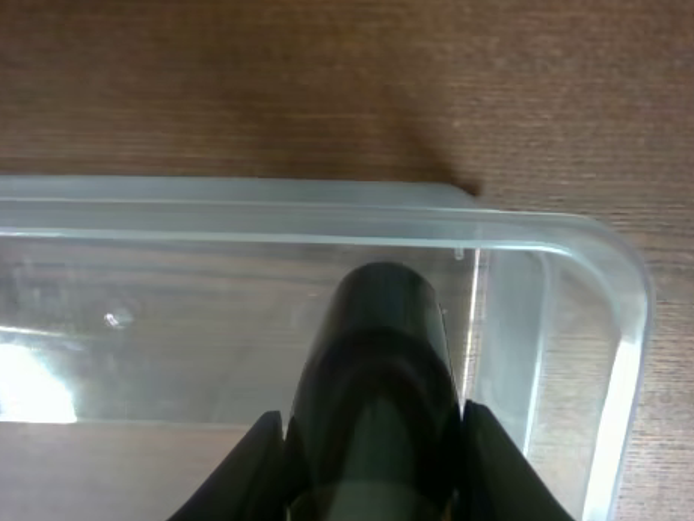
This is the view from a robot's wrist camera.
Query: Nearer to camera: the point at <211, 284>, or the point at <586, 98>?
(a) the point at <211, 284>
(b) the point at <586, 98>
Result: b
Query: Along the viewing direction, how far away is the point at <474, 192>?
(a) 7 in
(b) 3 in
(c) 1 in
(d) 2 in
Result: a
Query: Depth reading at the point at <684, 419>?
(a) 9 in
(b) 5 in
Result: a
Query: Quick check: how far is the point at <586, 98> from the point at <65, 136>?
(a) 8 in
(b) 14 in
Result: a
